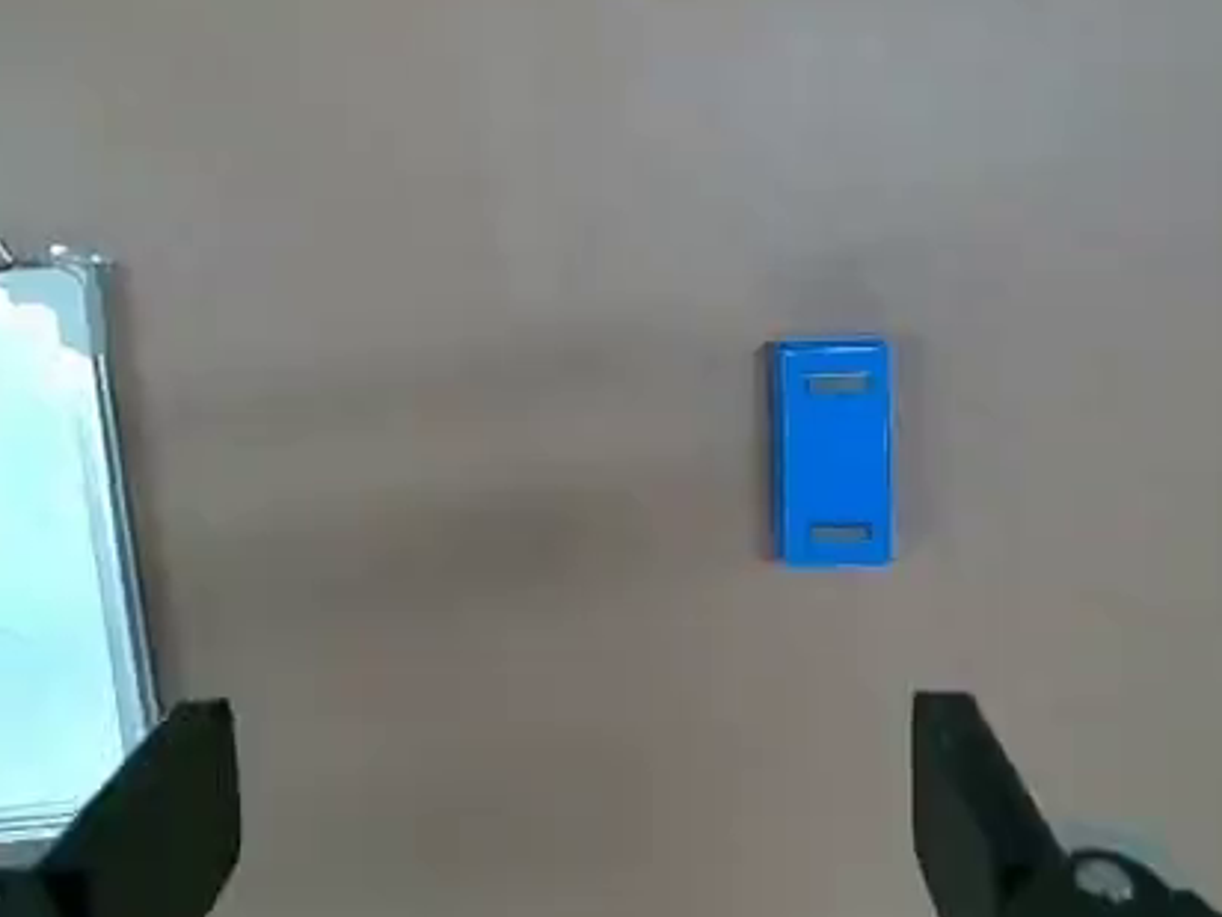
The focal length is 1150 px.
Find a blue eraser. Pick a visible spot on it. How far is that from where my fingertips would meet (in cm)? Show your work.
Where the fingertips would meet: pixel (584, 701), depth ≈ 15.6 cm
Blue eraser: pixel (831, 384), depth ≈ 53.8 cm
Ahead = object depth - fingertip depth = 53.8 - 15.6 = 38.2 cm
Right of the fingertips ≈ 9.5 cm
Down from the fingertips ≈ -1.5 cm
Straight-line distance = √(ahead² + right² + down²) = √(38.2² + 9.5² + (-1.5)²) = 39.4 cm
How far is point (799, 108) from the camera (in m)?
0.558
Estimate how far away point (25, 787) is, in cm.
60.0
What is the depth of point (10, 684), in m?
0.595
